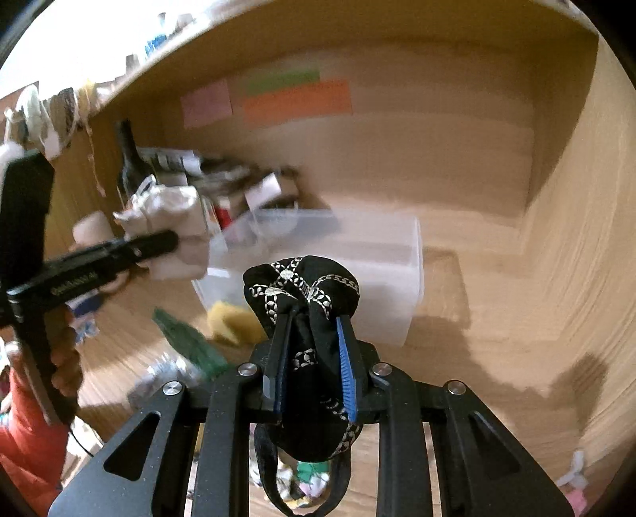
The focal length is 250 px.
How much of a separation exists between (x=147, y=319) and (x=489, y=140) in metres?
0.587

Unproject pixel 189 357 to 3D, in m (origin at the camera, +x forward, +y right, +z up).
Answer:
(0.182, -0.106, -0.081)

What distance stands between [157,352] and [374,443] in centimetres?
25.7

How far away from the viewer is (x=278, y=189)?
1.267 feet

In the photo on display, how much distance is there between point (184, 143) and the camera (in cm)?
47.6

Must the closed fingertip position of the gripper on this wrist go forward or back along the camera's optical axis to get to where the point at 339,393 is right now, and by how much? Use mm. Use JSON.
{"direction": "back", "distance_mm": 44}

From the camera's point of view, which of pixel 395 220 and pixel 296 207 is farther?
pixel 296 207

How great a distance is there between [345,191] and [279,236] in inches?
5.74

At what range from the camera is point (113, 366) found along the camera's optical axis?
0.219m

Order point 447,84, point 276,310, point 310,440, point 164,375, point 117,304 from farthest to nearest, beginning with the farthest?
point 117,304, point 447,84, point 164,375, point 276,310, point 310,440

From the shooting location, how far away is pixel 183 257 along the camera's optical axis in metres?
0.176

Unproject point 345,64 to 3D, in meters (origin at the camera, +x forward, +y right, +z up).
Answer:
(0.292, 0.053, 0.315)

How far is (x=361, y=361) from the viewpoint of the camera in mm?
79

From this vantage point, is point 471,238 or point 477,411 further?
point 471,238

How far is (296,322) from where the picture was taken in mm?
113

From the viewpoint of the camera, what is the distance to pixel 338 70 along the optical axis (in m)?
0.303

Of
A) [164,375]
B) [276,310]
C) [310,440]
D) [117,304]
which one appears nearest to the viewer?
[310,440]

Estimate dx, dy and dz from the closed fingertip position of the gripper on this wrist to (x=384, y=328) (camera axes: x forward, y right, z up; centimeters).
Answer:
(8.3, 6.5, -2.3)

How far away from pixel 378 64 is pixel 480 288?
0.360 m

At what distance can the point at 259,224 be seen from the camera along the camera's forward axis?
0.384 metres

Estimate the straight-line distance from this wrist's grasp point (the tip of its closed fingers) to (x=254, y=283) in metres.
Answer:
0.043

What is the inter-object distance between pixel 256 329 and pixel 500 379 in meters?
0.248

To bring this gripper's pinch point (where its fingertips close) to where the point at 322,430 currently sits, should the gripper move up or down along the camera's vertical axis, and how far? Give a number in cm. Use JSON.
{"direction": "down", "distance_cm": 2.8}

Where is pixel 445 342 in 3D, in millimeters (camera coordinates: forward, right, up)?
(214, 135, -80)

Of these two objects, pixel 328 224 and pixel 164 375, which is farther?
pixel 328 224

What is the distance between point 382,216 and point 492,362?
0.724ft

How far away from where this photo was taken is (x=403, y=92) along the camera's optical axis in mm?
290
